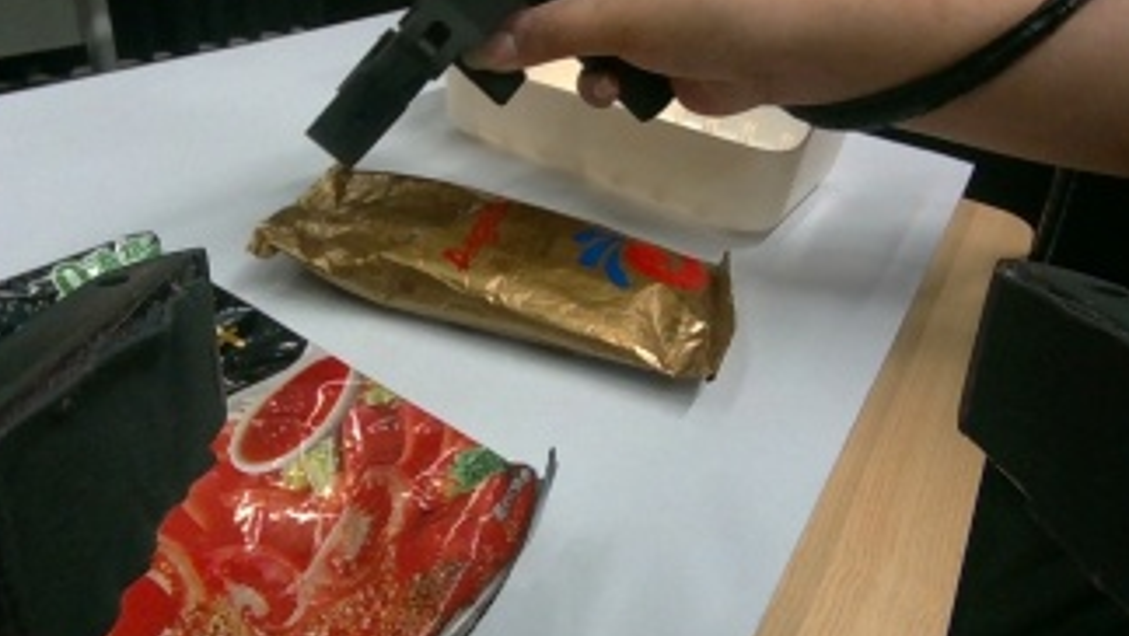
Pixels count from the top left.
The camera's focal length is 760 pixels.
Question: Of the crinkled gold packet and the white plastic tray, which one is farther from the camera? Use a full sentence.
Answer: Comparing how far the white plastic tray and the crinkled gold packet are from the camera, the farther is the white plastic tray.

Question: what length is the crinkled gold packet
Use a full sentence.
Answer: Taking its longest dimension, the crinkled gold packet measures about 19.3 centimeters.

